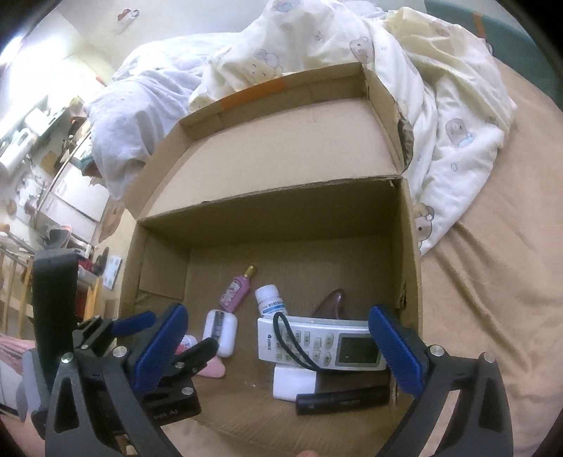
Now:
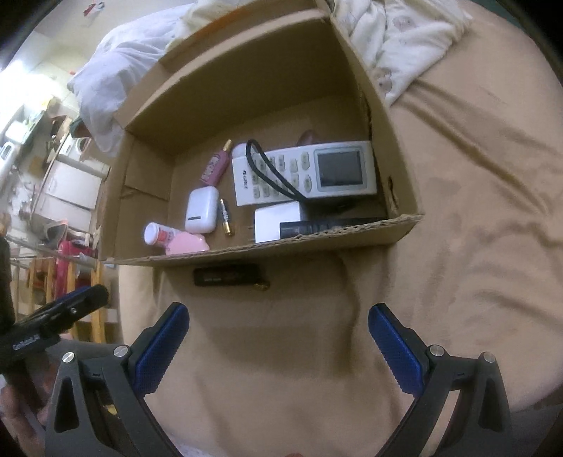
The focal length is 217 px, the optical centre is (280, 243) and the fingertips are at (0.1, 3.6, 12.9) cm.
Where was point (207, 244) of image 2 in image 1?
[224, 366]
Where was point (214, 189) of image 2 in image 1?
[234, 317]
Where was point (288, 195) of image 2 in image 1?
[307, 367]
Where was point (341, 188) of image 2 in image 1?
[356, 365]
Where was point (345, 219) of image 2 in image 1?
[352, 391]
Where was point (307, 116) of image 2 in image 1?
[339, 261]
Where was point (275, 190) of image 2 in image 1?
[296, 361]
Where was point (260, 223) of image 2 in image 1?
[279, 379]
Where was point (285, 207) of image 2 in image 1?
[303, 372]
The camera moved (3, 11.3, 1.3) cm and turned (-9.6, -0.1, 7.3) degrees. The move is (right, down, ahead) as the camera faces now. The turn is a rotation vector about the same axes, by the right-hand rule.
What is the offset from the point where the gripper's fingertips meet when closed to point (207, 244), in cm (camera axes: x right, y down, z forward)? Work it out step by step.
Match in image 1: (224, 366)
Lens distortion: too large to triangulate
Estimated depth ≈ 23.3 cm
Right of the camera ≈ -8.2 cm
Down from the camera ≈ 0.1 cm
From the fingertips = (right, down, depth) − fingertips = (-8.2, 0.1, 23.3) − (0.1, 3.6, 12.9) = (-8.3, -3.5, 10.4) cm
Between the fingers? no
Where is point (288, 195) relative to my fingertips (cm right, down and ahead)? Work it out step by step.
Match in image 1: (307, 367)
Lens distortion: too large to triangulate
Estimated depth ≈ 16.9 cm
Right of the camera = (x − centre x) × depth ÷ focal length = (288 − 280) × 16.9 ÷ 217 = 0.6 cm
Down from the camera = (y − centre y) × depth ÷ focal length = (195 − 243) × 16.9 ÷ 217 = -3.7 cm
From the fingertips = (right, down, depth) − fingertips = (0.6, -3.7, 16.9) − (0.1, 3.6, 12.9) = (0.5, -7.3, 4.0) cm
Between the fingers? no
